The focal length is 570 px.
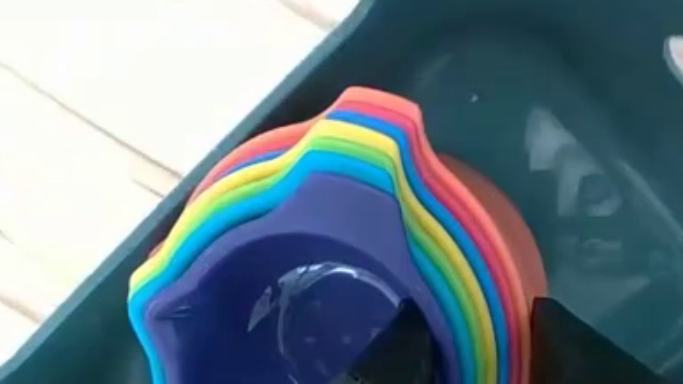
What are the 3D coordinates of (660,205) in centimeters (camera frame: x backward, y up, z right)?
(-15.9, -0.4, 9.5)

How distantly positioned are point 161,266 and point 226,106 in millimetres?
88

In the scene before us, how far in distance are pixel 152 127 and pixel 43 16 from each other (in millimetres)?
49

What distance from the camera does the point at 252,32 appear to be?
18.4 cm

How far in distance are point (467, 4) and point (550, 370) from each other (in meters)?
0.12

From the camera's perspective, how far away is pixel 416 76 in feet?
0.57

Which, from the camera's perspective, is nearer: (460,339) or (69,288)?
(460,339)

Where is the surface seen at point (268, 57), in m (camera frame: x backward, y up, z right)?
(-0.183, 0.041, -0.022)

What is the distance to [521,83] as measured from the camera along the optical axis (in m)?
0.17

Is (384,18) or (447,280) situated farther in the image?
(384,18)

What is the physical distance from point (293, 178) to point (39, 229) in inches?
5.68

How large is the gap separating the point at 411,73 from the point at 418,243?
3.64 inches

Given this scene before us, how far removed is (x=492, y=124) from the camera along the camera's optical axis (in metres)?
0.17

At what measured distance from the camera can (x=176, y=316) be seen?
4.34 inches

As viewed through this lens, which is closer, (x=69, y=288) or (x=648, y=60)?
(x=648, y=60)

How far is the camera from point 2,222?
21.0cm

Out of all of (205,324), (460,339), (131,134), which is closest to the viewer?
(460,339)

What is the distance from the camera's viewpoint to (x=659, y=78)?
5.98 inches

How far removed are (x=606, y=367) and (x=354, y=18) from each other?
12.9 cm

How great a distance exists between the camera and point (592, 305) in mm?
162

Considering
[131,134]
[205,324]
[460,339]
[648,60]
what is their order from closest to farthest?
[460,339]
[205,324]
[648,60]
[131,134]

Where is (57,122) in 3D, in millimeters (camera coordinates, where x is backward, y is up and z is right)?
(-201, 22, -91)

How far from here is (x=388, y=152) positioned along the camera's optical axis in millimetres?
91
